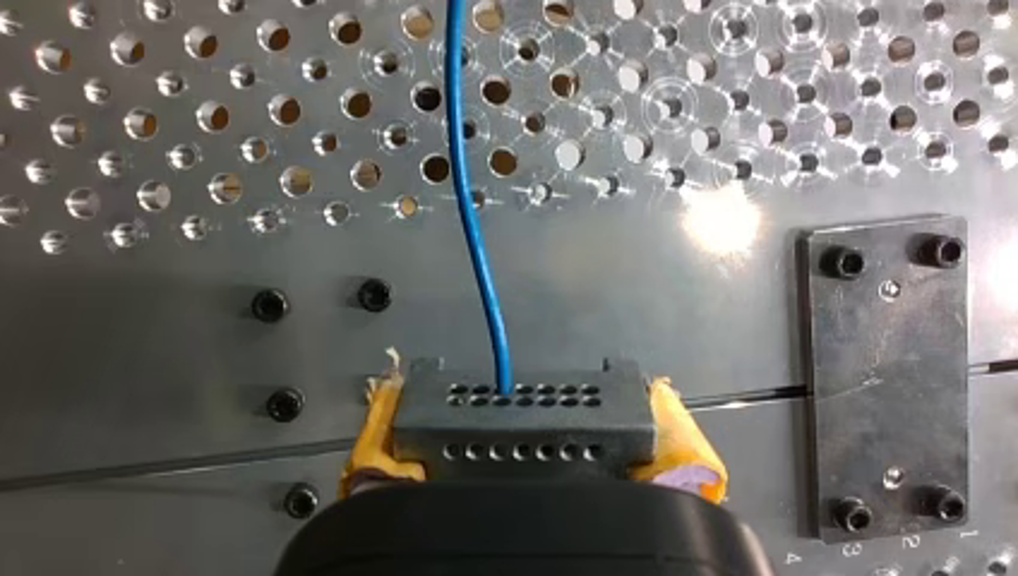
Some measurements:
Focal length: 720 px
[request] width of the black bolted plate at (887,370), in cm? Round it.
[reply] about 5cm
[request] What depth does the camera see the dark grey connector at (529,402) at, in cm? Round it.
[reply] about 12cm
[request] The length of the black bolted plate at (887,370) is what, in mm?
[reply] about 100mm
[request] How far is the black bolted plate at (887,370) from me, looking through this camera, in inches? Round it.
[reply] about 9in
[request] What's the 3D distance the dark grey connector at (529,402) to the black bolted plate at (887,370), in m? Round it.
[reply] about 0.15m
